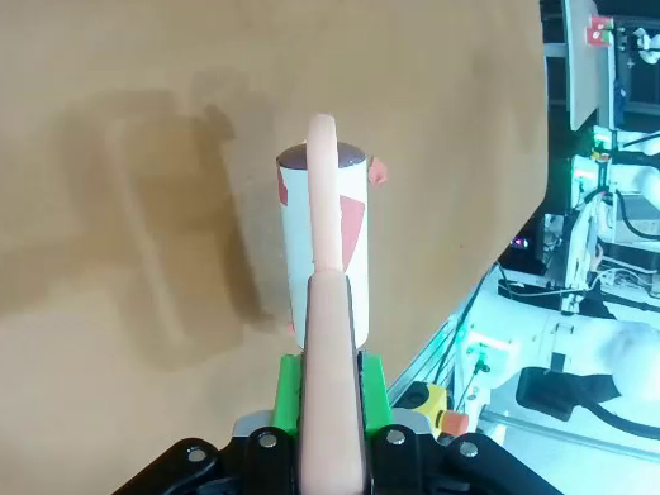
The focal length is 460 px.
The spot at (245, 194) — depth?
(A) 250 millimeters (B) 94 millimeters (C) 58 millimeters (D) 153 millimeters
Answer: (A)
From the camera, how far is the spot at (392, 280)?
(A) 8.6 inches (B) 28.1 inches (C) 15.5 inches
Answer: (C)
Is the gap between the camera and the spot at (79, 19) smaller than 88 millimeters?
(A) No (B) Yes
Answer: (A)
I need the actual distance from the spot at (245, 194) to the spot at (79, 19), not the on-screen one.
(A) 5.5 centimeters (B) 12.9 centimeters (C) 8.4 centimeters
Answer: (B)
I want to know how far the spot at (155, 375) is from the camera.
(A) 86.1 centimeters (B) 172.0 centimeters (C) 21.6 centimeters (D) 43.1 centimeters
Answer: (C)
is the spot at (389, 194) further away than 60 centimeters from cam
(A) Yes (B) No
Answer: (B)
